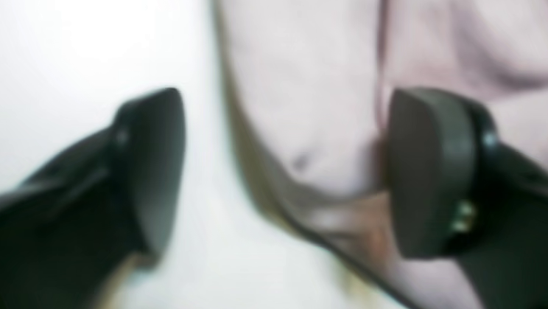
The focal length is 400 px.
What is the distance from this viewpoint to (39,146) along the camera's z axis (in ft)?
0.381

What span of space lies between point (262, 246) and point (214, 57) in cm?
6.6

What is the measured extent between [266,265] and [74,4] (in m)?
0.102

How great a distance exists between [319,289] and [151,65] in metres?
0.096

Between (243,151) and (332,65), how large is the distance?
0.155ft

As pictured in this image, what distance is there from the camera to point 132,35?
4.93 inches

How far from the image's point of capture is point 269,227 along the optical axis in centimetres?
14.0

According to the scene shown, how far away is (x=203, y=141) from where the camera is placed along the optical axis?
5.24 inches

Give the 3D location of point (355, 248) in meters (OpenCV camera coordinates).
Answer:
(0.030, 0.034, 0.148)

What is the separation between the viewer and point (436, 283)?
0.153 m

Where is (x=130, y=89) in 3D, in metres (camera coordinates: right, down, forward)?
(-0.044, -0.020, 0.124)

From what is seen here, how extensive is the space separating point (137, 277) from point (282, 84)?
0.252 ft

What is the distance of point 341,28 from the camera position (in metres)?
0.151

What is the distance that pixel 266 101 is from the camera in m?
0.132

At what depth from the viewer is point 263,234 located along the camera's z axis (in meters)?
0.140

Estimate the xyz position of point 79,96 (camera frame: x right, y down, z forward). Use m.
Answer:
(-0.057, -0.017, 0.119)

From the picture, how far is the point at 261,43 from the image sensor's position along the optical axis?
0.448 feet
